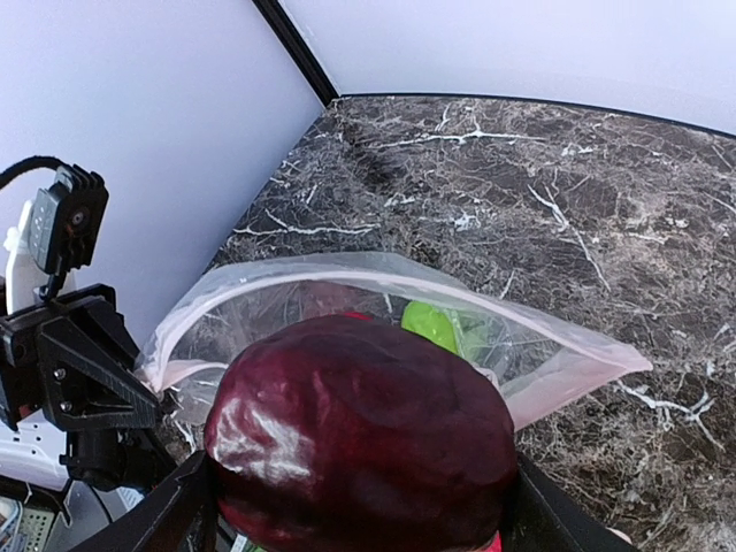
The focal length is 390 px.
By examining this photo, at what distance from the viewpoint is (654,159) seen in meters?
0.378

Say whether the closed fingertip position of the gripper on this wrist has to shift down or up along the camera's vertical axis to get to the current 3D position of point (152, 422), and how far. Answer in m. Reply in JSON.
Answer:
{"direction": "down", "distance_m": 0.020}

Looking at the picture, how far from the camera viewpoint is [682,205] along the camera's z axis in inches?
13.24

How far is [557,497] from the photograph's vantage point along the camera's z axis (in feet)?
0.220

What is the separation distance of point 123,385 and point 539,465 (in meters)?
0.323

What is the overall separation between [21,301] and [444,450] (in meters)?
0.228

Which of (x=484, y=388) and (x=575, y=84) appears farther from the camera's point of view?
(x=575, y=84)

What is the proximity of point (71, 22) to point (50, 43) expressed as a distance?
1.83 inches

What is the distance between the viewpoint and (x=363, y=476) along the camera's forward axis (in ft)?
0.238

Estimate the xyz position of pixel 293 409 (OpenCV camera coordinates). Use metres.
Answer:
(-0.013, 0.028, 0.078)

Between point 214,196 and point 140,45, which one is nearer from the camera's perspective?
point 140,45

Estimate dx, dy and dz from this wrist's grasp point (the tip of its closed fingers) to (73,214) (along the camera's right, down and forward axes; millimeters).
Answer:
(-140, -82, 64)

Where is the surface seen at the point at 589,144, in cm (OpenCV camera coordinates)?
(30.3, -17.3, 43.4)

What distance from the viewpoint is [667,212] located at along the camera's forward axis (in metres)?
0.343

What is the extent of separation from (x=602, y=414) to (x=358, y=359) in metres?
0.315

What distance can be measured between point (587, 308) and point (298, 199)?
45.8 cm

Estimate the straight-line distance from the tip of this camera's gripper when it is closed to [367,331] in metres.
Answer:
0.039

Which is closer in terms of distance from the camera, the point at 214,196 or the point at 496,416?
the point at 496,416

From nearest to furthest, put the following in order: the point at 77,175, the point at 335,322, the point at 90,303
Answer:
the point at 335,322
the point at 77,175
the point at 90,303

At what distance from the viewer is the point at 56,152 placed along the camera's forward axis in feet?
1.469

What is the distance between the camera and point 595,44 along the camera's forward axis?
0.398 m

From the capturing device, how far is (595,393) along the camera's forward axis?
0.989ft

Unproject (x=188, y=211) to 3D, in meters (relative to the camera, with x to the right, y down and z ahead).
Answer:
(-0.298, -0.115, 0.643)

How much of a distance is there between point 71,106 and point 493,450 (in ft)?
2.146

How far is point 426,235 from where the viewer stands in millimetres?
479

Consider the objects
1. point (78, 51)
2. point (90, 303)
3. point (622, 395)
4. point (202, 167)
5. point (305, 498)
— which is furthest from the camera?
point (202, 167)

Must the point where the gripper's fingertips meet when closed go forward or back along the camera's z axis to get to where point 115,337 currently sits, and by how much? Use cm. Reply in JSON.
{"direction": "forward", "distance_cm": 9.2}
